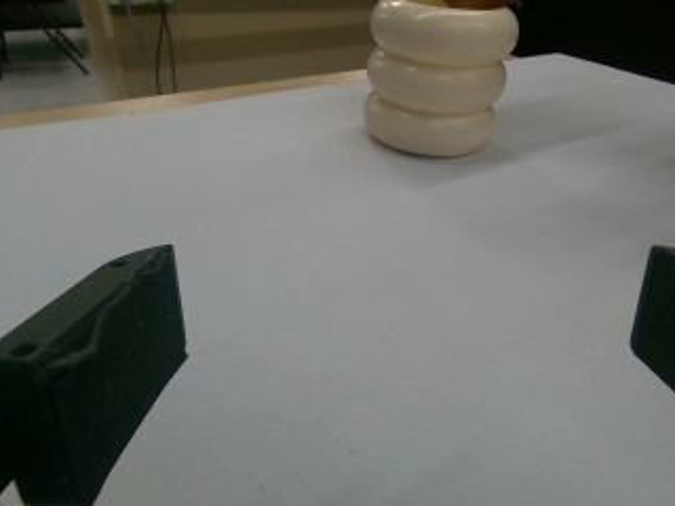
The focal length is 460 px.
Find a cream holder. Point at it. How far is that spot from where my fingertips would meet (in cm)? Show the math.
Where the fingertips would meet: pixel (399, 261), depth: about 11.2 cm
Cream holder: pixel (437, 76), depth: about 30.7 cm
Ahead = object depth - fingertip depth = 30.7 - 11.2 = 19.5 cm
Right of the fingertips: about 4.3 cm
Down from the fingertips: about -12.1 cm
Distance = sqrt(ahead^2 + right^2 + down^2) = sqrt(19.5^2 + 4.3^2 + (-12.1)^2) = 23.3 cm
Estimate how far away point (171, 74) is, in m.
1.440
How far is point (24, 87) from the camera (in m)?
2.573
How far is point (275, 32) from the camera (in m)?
1.505
